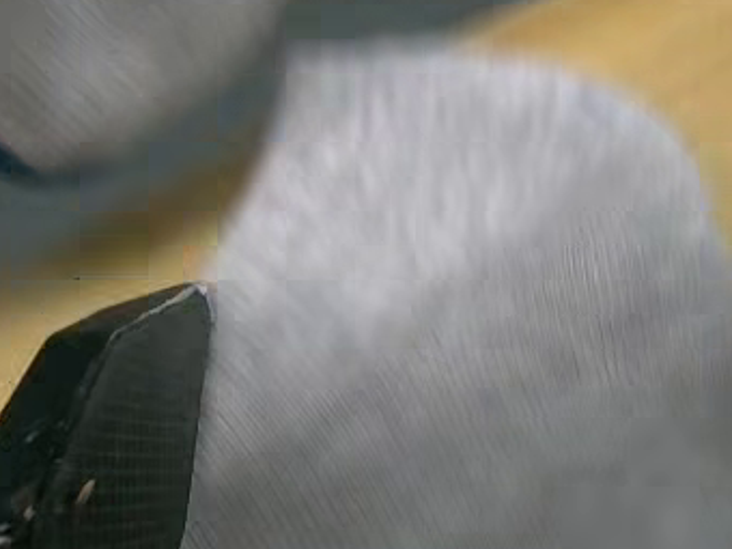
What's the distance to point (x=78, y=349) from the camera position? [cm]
8.1
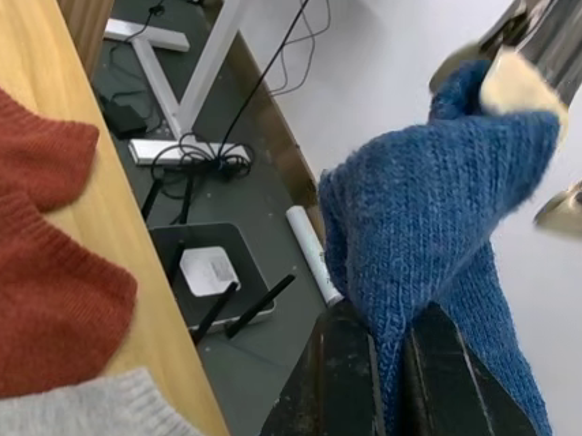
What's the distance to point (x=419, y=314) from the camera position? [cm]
8.1
